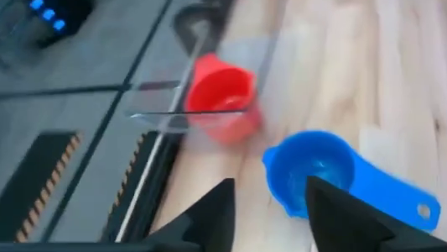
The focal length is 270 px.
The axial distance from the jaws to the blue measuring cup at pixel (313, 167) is 6 inches.
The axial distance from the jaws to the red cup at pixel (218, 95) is 10 inches.
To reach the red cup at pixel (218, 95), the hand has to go left.
